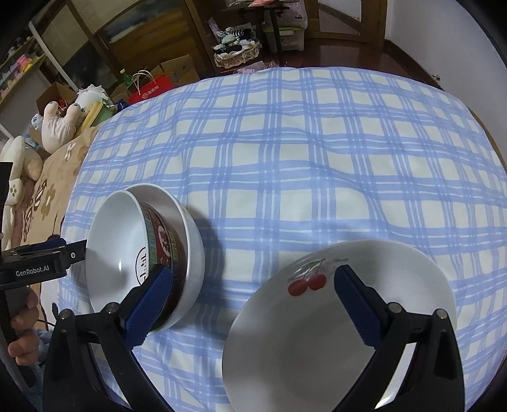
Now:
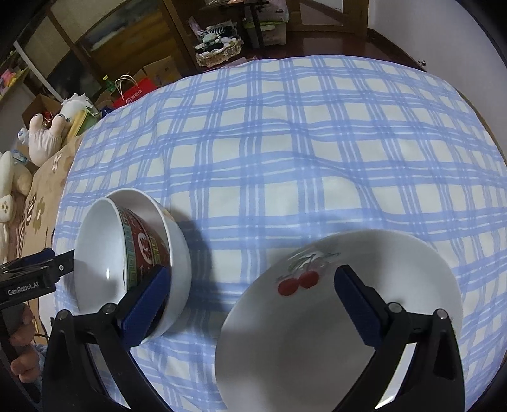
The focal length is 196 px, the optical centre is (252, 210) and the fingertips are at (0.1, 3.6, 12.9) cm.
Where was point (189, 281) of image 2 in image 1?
[202, 277]
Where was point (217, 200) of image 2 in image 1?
[235, 201]
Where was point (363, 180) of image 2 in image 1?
[373, 192]
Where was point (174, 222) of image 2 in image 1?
[192, 220]
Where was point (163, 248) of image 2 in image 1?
[179, 243]
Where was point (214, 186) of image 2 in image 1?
[232, 188]
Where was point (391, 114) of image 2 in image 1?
[403, 131]
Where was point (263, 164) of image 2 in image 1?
[281, 171]
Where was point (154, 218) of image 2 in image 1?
[173, 214]
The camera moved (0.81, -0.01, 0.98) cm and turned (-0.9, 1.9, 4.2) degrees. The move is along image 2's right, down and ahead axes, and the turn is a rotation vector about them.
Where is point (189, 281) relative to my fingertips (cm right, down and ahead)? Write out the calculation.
Same point in image 1: (202, 277)
Lens distortion: too large to triangulate
Depth by eye ≈ 13.5 cm
Right of the camera ≈ -4.7 cm
Down from the camera ≈ 5.3 cm
Offset = (right, down, depth) − fingertips = (-4.7, 5.3, 13.5) − (0.1, 3.6, 12.9) = (-4.8, 1.7, 0.6) cm
Between the fingers? maybe
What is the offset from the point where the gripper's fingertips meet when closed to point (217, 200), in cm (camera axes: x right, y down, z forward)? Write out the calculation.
Same point in image 1: (235, 201)
Lens distortion: small
Without the rotation = (235, 201) rotated by (0.9, -1.9, -4.2) degrees = (228, 199)
Disparity in x = 228 − 217 = 11 px
Pixels from centre = 228 − 252 = -24 px
Depth = (focal length × move right − pixels from centre × move ahead) / disparity = (196 × 0.81 − (-24) × 0.98) / 11 = (158.76 − (-23.52)) / 11 = 182.28 / 11 = 16.6 cm
Right of the camera = (x − centre x) × depth / focal length = (217 − 252) × 16.6 / 196 = -3.0 cm
Down from the camera = (y − centre y) × depth / focal length = (200 − 210) × 16.6 / 196 = -0.8 cm
Offset = (right, down, depth) − fingertips = (-3.0, -0.8, 16.6) − (0.1, 3.6, 12.9) = (-3.1, -4.4, 3.7) cm
Between the fingers? no
